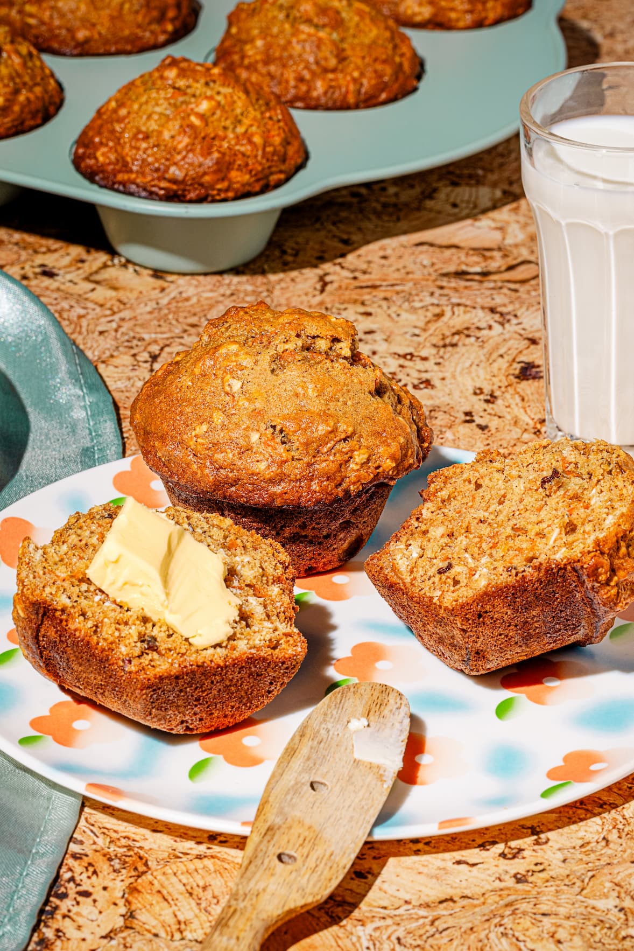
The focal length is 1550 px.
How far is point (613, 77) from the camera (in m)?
0.439
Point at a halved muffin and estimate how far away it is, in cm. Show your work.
Location: (150, 647)
Endpoints: (13, 604), (304, 652)
Span in pixels = sqrt((304 - 13)^2 + (652 - 604)^2) = 295 px
True span: about 6.7 cm
Distance from the camera = focal length * true span / span in pixels = 1550 * 6.7 / 295 = 35.2 cm
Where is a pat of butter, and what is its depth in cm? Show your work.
Location: (164, 575)
Endpoints: (109, 532), (229, 627)
Span in pixels = sqrt((229 - 109)^2 + (627 - 532)^2) = 153 px
True span: about 3.5 cm
Distance from the camera = focal length * true span / span in pixels = 1550 * 3.5 / 153 = 35.5 cm
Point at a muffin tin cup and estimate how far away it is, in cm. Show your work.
Location: (188, 239)
Endpoints: (106, 235), (266, 240)
Span in pixels = sqrt((266 - 106)^2 + (240 - 235)^2) = 160 px
True span: about 5.9 cm
Distance from the camera = focal length * true span / span in pixels = 1550 * 5.9 / 160 = 57.2 cm
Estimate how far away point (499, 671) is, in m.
0.372
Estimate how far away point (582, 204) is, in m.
0.418
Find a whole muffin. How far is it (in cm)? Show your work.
Location: (282, 430)
Endpoints: (151, 378), (396, 479)
Span in pixels = sqrt((396 - 151)^2 + (479 - 378)^2) = 265 px
True span: about 6.7 cm
Distance from the camera = focal length * true span / span in pixels = 1550 * 6.7 / 265 = 39.2 cm
